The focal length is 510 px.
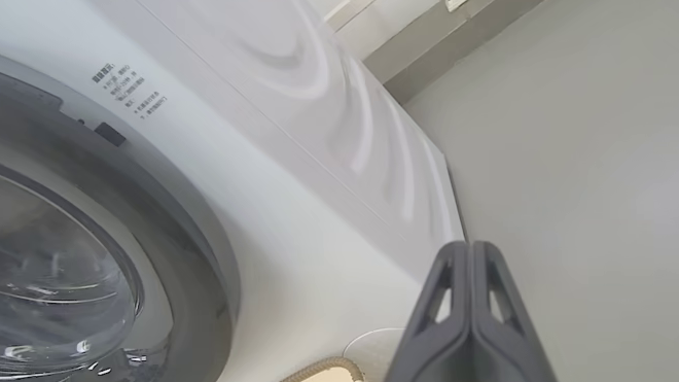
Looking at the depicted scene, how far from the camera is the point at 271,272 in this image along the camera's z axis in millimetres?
556

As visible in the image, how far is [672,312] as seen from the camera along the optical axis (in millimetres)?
472

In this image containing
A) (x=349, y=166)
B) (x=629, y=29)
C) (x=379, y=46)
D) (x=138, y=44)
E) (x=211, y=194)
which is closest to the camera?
(x=138, y=44)

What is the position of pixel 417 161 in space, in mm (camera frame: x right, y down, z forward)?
(123, -50, 818)

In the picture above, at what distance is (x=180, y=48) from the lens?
0.464m

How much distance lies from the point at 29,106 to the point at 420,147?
59.9cm

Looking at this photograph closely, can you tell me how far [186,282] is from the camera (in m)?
0.501

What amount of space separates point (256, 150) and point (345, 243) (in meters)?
0.131

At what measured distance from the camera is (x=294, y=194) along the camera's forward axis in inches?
19.51

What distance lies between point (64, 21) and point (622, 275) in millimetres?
584

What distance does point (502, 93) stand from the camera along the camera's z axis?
102.7 centimetres

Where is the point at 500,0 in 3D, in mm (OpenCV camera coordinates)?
(377, -458, 1177)

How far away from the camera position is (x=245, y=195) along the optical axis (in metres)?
0.497

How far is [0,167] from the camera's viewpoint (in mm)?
449

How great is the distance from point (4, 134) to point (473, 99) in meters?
0.881

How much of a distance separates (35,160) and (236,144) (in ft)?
0.460

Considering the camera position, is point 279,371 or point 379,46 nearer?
point 279,371

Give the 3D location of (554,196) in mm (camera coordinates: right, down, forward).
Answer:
(318, 5, 719)

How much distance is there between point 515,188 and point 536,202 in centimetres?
6.3

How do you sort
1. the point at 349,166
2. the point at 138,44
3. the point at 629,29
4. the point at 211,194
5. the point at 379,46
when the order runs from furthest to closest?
the point at 379,46 > the point at 629,29 > the point at 349,166 > the point at 211,194 > the point at 138,44

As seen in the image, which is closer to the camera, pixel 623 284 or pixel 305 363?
pixel 623 284

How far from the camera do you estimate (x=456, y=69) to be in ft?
4.182
